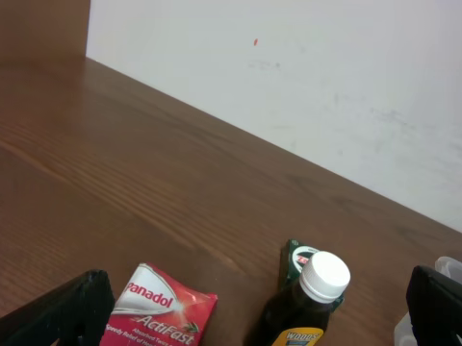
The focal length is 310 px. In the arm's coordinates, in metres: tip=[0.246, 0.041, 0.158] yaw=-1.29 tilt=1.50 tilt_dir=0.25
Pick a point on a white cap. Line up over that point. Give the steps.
White cap: at (325, 275)
Going straight down, the gripper lands: below the picture
Gap right in the picture ≈ 0.074 m
Gap up in the picture ≈ 0.077 m
Picture right, in the arm's axes = (cos(yaw), sin(yaw)) = (cos(-1.29), sin(-1.29)) = (0.277, -0.961)
Picture up, in the arm's axes = (-sin(yaw), cos(yaw)) = (0.961, 0.277)
Move = gap right · picture right + gap up · picture up = 0.074 · (0.277, -0.961) + 0.077 · (0.961, 0.277) = (0.094, -0.050) m
New position = tip + move = (0.246, 0.041) + (0.094, -0.050) = (0.340, -0.009) m
Length of the move = √(0.094² + (-0.050)²) = 0.106 m
Already lined up (within 0.02 m)? 0.106 ≥ 0.02, so no
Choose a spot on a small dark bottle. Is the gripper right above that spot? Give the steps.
Small dark bottle: at (292, 325)
Going straight down, the gripper lands: below the picture
Gap right in the picture ≈ 0.071 m
Gap up in the picture ≈ 0.068 m
Picture right, in the arm's axes = (cos(yaw), sin(yaw)) = (cos(-1.29), sin(-1.29)) = (0.277, -0.961)
Picture up, in the arm's axes = (-sin(yaw), cos(yaw)) = (0.961, 0.277)
Move = gap right · picture right + gap up · picture up = 0.071 · (0.277, -0.961) + 0.068 · (0.961, 0.277) = (0.085, -0.049) m
New position = tip + move = (0.246, 0.041) + (0.085, -0.049) = (0.331, -0.008) m
Length of the move = √(0.085² + (-0.049)²) = 0.098 m
Lined up (within 0.02 m)? 0.098 ≥ 0.02, so no
